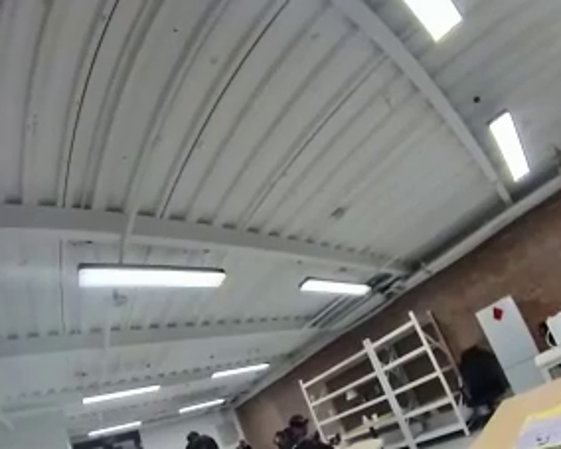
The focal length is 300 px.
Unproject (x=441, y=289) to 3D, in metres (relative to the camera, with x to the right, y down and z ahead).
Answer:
(2.528, 0.924, 4.201)

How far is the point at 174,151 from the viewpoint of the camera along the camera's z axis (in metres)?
2.134

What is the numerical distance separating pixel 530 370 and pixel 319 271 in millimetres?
3094

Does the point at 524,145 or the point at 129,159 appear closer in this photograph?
the point at 129,159

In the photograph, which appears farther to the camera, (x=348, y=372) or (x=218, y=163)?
(x=348, y=372)

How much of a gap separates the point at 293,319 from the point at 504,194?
152.06 inches

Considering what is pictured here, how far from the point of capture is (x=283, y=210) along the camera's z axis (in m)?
2.921

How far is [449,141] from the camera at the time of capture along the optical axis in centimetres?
265.2

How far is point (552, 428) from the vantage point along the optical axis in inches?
14.67

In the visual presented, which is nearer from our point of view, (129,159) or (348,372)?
(129,159)

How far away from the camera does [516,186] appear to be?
11.478ft

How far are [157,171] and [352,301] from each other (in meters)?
3.677

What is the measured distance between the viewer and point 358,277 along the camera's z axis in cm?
456.0

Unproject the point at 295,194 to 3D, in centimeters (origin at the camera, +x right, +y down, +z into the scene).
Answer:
(12.8, -26.6, 280.1)

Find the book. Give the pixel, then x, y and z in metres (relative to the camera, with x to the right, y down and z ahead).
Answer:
(550, 432), at (0.579, 0.416, 0.359)

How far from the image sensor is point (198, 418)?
5.110 metres

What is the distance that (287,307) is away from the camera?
4684 millimetres

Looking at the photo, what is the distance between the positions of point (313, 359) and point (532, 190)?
4.585 metres
